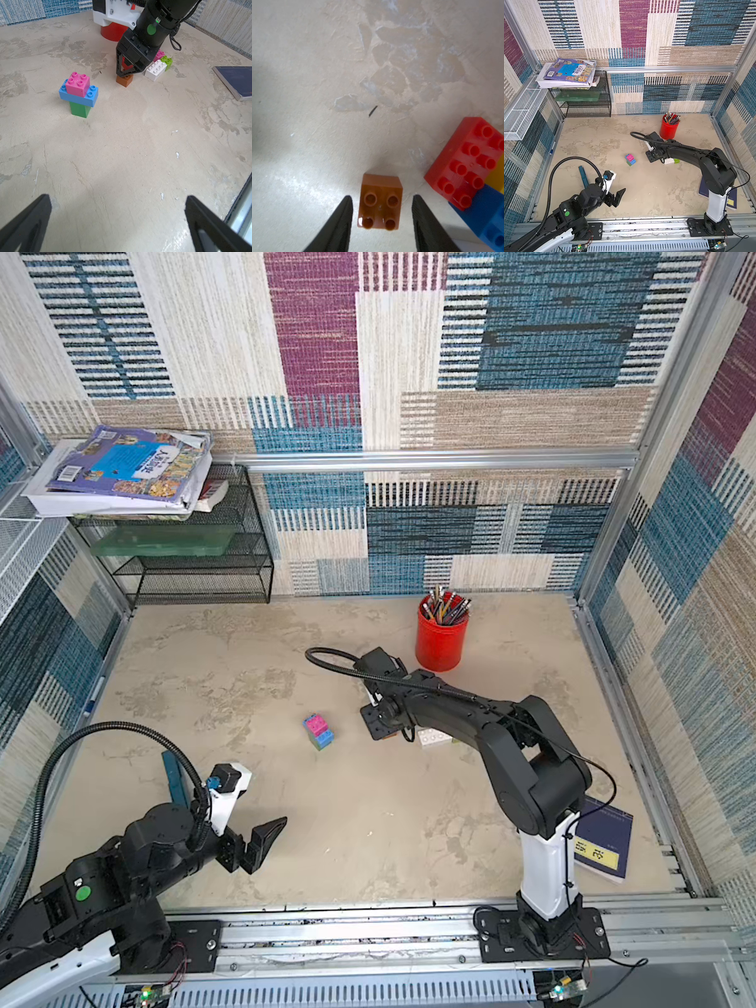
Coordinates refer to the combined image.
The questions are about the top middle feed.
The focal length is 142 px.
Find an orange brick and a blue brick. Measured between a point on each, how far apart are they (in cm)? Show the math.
Orange brick: pixel (379, 202), depth ≈ 10.3 cm
Blue brick: pixel (499, 215), depth ≈ 9.3 cm
Difference in the image plane ≈ 7.9 cm
Depth difference = 10.3 - 9.3 = 1.0 cm
Straight-line distance = sqrt(difference in the image plane^2 + depth difference^2) = sqrt(7.9^2 + 1.0^2) = 8.0 cm
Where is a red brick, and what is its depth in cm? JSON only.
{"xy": [467, 162], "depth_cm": 11.1}
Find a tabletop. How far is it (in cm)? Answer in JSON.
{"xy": [292, 87], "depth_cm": 11.7}
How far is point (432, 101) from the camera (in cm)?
12.6
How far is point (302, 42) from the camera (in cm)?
11.6
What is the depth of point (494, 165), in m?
0.107
